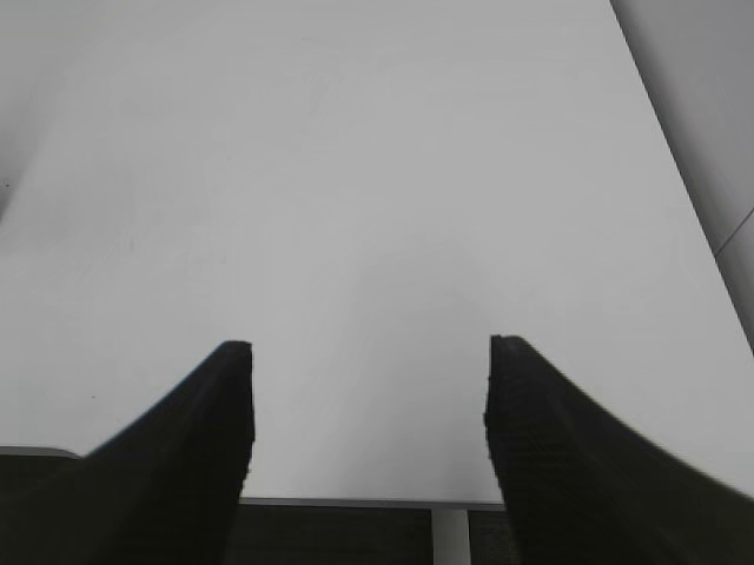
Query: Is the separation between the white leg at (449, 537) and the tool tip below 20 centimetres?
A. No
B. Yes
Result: A
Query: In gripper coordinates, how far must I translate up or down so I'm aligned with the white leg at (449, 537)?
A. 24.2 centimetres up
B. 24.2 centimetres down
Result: B
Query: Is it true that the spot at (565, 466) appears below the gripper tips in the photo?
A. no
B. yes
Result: B
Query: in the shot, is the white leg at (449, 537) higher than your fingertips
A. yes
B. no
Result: B
